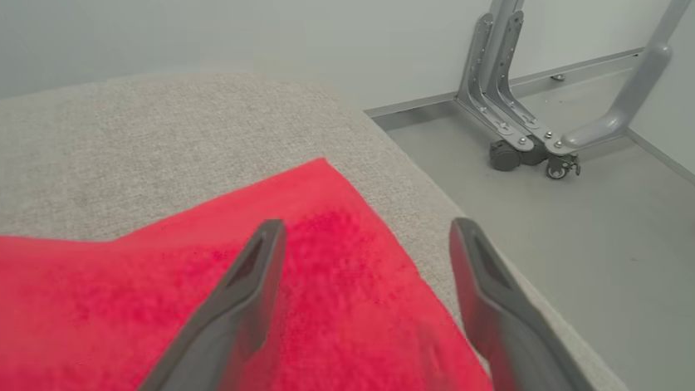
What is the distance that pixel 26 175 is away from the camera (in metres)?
0.192

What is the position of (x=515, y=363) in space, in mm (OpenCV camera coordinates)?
(28, 28, 68)

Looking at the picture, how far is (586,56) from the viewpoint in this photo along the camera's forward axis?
3.127 feet

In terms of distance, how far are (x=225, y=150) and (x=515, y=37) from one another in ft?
2.448

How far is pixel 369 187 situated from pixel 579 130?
695 millimetres

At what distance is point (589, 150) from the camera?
0.820 metres

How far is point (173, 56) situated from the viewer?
0.564 m

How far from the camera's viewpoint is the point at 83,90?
0.861 feet

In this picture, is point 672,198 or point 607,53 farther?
point 607,53

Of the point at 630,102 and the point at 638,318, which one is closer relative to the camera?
the point at 638,318

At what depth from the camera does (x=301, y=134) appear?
240 mm

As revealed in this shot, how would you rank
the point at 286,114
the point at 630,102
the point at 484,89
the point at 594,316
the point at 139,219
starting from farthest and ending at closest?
the point at 484,89, the point at 630,102, the point at 594,316, the point at 286,114, the point at 139,219

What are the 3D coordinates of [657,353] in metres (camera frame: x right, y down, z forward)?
(0.405, 0.207, 0.517)

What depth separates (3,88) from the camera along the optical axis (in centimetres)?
49.8

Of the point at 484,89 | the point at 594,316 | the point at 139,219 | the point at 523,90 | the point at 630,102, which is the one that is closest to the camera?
the point at 139,219

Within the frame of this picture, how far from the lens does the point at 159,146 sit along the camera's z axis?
21.7 centimetres

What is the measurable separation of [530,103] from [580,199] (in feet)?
0.951

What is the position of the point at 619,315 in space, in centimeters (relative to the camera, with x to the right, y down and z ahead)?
(37.9, 16.7, 55.6)

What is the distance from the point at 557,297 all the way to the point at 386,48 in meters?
0.481

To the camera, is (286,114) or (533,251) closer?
(286,114)

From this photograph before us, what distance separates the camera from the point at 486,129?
2.802ft

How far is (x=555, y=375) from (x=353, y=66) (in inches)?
27.16

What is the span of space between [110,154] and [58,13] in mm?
390
